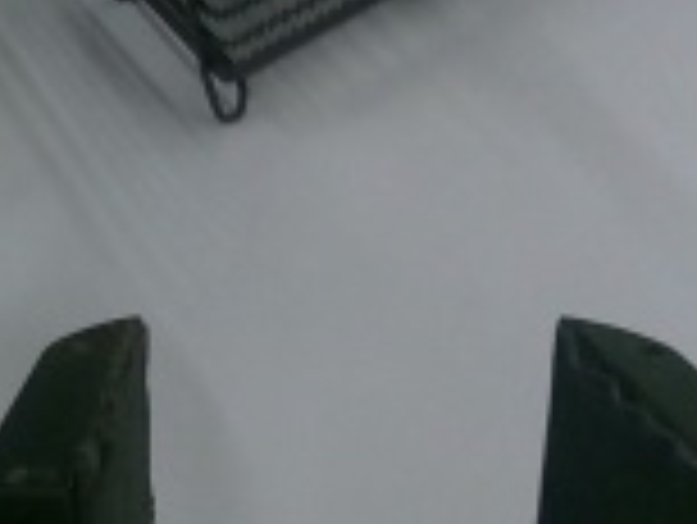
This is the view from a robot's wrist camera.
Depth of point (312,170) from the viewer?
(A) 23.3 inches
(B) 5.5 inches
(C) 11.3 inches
C
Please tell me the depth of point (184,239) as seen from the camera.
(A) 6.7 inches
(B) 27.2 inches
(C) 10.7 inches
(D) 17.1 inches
C
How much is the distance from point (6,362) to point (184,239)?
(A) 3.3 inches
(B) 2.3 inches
B
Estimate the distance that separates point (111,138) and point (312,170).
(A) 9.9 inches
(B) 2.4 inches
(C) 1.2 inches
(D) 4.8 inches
B
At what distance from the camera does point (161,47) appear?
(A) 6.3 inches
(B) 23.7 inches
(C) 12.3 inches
C
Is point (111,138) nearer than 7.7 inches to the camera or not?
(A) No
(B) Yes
A
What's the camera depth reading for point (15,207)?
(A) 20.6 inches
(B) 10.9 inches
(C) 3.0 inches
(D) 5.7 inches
B
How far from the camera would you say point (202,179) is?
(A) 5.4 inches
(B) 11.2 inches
B
